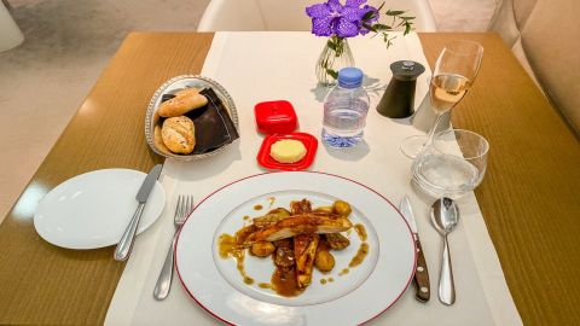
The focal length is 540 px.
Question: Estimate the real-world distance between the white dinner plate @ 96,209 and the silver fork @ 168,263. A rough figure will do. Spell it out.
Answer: One hundred thirty-eight millimetres

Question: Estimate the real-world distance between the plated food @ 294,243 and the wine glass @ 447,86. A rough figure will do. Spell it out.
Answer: Three hundred thirty-six millimetres

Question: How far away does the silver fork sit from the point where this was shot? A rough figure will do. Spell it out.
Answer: Six hundred fifty-five millimetres

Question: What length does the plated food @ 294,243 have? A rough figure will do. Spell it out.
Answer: One hundred seventy-nine millimetres

